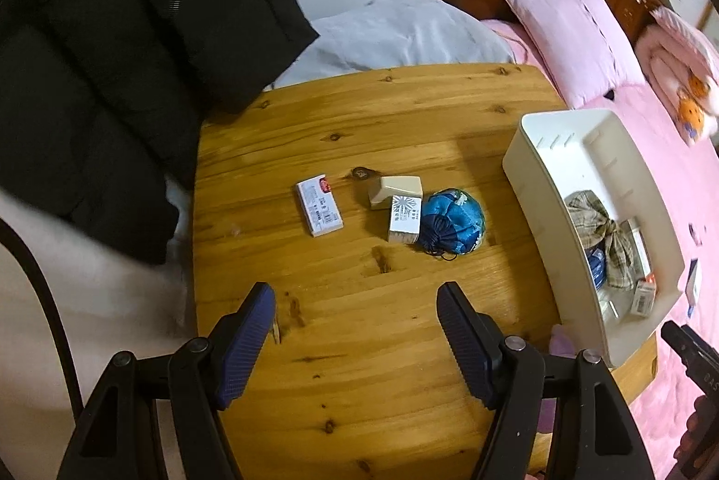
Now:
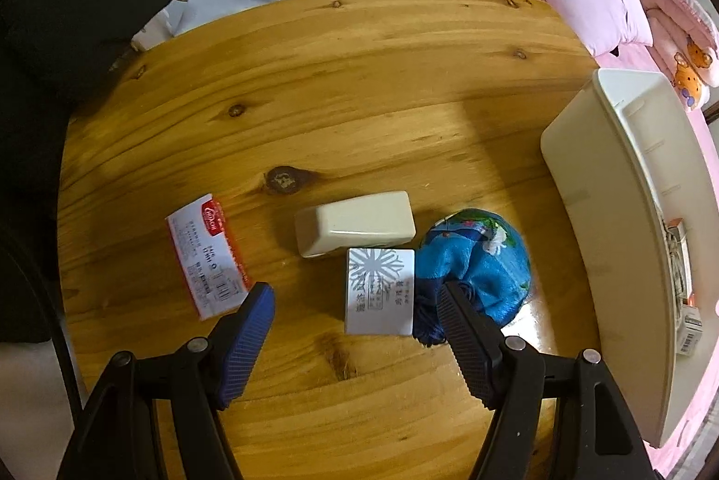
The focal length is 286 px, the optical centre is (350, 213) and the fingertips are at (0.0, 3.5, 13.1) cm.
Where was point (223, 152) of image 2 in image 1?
[328, 157]
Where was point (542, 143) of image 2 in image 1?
[503, 162]
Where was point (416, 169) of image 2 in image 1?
[428, 172]
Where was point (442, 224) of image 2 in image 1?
[437, 193]
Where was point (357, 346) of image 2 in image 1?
[393, 253]
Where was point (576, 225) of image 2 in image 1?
[523, 206]
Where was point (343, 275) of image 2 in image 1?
[389, 209]
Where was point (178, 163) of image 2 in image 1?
[300, 160]
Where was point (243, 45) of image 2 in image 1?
[333, 100]
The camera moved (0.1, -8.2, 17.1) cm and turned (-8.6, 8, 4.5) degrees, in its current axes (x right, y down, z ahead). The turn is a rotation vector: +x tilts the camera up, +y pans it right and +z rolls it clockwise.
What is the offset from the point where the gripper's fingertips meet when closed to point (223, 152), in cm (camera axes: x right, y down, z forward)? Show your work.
Same point in image 1: (328, 157)
Lens distortion: too large to triangulate
Estimated depth ≈ 17.8 cm
Right of the camera ≈ -8.6 cm
Down from the camera ≈ -4.1 cm
Offset = (right, down, depth) - fingertips = (-8.6, -4.1, 17.8) - (0.0, 3.5, 13.1) = (-8.6, -7.6, 4.7) cm
Is that point where the fingertips would close? no
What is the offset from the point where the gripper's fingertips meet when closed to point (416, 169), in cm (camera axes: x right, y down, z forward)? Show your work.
Same point in image 1: (428, 172)
Lens distortion: small
With the camera's turn undone = (428, 172) rotated by (8.6, -8, -4.5) degrees = (383, 124)
Disparity in y = 124 - 169 = -45 px
Pixels from centre = 124 - 213 = -89 px
Depth = (focal length · move down - pixels from centre · move ahead) / disparity = (286 · (-8.2) - (-89) · 17.1) / (-45) = (-2345.2 - (-1521.9)) / (-45) = -823.3 / (-45) = 18.3 cm
Right of the camera ≈ 4.4 cm
Down from the camera ≈ -2.9 cm
Offset = (right, down, depth) - fingertips = (4.4, -2.9, 18.3) - (0.0, 3.5, 13.1) = (4.4, -6.4, 5.2) cm
Is that point where the fingertips would close? no
